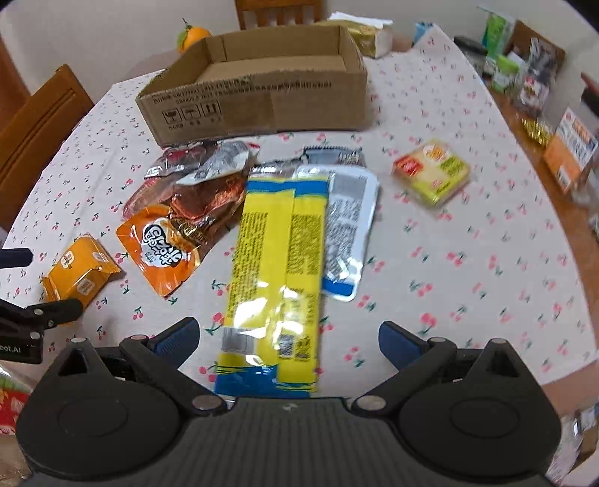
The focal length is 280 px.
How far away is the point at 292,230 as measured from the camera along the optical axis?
206mm

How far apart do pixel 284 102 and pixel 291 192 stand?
0.379 feet

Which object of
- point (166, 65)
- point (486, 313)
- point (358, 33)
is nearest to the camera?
point (486, 313)

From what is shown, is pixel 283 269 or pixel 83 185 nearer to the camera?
pixel 283 269

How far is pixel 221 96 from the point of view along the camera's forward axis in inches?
9.84

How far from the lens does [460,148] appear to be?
0.272 m

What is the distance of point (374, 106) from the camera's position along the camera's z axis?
318mm

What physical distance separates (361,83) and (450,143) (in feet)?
0.440

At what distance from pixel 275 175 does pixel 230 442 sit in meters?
0.222

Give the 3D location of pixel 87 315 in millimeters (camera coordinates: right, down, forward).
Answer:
(-190, 55, 207)

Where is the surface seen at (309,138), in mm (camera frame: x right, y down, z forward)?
(20, -131, 289)

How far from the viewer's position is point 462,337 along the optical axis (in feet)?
0.571

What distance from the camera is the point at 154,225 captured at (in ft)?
0.719

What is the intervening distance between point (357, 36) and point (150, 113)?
0.386 meters

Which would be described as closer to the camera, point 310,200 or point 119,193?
point 310,200

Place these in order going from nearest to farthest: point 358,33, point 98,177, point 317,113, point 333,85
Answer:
point 333,85, point 317,113, point 98,177, point 358,33

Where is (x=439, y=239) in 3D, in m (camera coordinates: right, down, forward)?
(0.128, -0.015, 0.215)

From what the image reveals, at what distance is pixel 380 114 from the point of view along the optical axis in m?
0.306

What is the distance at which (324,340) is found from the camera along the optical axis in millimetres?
186

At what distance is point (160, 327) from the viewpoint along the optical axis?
7.77 inches

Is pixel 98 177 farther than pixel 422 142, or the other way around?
pixel 98 177

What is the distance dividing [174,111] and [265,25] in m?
1.104

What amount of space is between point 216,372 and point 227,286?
0.066 meters
